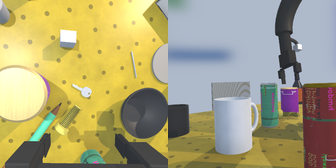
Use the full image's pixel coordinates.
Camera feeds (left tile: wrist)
Operator: What's the left-right and up-down distance between where the gripper is pointing and the key at pixel <84, 90> in centimeters?
Robot: To face the key at pixel <84, 90> head-on, the hand should translate 1.3 centimeters to the right and 5.1 centimeters up.
Operator: What movement along the gripper's own three axes takes its tips to the block at pixel <67, 39> in centimeters?
Robot: To touch the block at pixel <67, 39>, the robot must shift its gripper 2.3 centimeters to the left, 15.4 centimeters up and 9.9 centimeters forward.
Operator: Tell me the horizontal and vertical moves to align the end effector with the driver bit at pixel <133, 64>. Answer in centimeters.
Robot: Aiming the tool tip at the driver bit at pixel <133, 64> without moving forward requires 13.8 centimeters to the right and 11.6 centimeters up.
Operator: Measure how far the can at pixel <17, 93> sits above or below the gripper's centerline in the wrist view. Answer in centimeters.
Robot: To line the gripper up with the can at pixel <17, 93> in its own frame, it must move 5.4 centimeters up.
Operator: Work out how far the gripper fingertips are from the marker at pixel <45, 124>. Answer in centimeters.
Robot: The distance from the fingertips to the marker at pixel <45, 124> is 13.0 centimeters.
Operator: I'd like the distance from the camera to the can at pixel <17, 93>. Answer in centimeters.
Robot: The estimated depth of the can at pixel <17, 93> from the camera is 13.8 centimeters.
Operator: how far till the fingertips are even with the driver bit at pixel <133, 64>
Answer in centimeters.
Robot: To be level with the driver bit at pixel <133, 64>, the gripper must still advance 15.7 centimeters.
